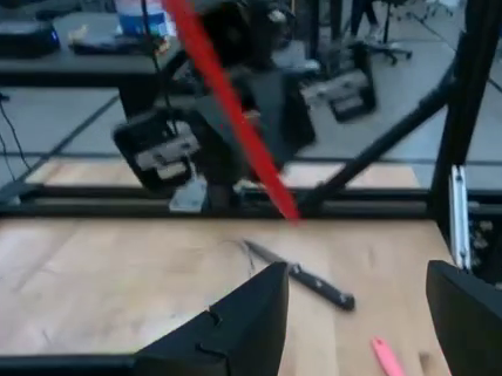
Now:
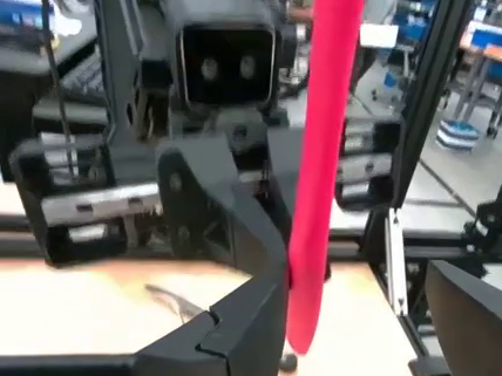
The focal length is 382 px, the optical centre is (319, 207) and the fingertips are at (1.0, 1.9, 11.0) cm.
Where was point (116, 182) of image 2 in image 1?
[175, 136]
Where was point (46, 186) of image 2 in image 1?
[134, 147]
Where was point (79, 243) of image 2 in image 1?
[165, 179]
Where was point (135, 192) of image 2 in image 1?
[185, 140]
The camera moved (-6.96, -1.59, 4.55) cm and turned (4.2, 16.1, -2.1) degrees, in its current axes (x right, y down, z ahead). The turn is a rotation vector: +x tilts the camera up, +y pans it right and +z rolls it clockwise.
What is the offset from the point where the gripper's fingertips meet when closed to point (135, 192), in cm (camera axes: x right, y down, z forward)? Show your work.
In image 1: (185, 140)
Lens distortion: small
With the camera's turn undone = (185, 140) rotated by (-4.2, -16.1, 2.1) degrees = (52, 153)
Parallax in x = 52 − 135 = -83 px
Pixels from centre = 52 − 319 = -267 px
Depth = (focal length × move right − pixels from centre × move ahead) ÷ parallax = (382 × (-6.96) − (-267) × 4.55) ÷ (-83) = (-2658.72 − (-1214.85)) ÷ (-83) = -1443.87 ÷ (-83) = 17.4 cm
Right of the camera = (x − centre x) × depth ÷ focal length = (135 − 319) × 17.4 ÷ 382 = -8.4 cm
Down from the camera = (y − centre y) × depth ÷ focal length = (192 − 207) × 17.4 ÷ 382 = -0.7 cm
From the fingertips = (right, down, depth) − fingertips = (-8.4, -0.7, 17.4) − (1.0, 1.9, 11.0) = (-9.4, -2.6, 6.4) cm
Is that point where the fingertips would close? no
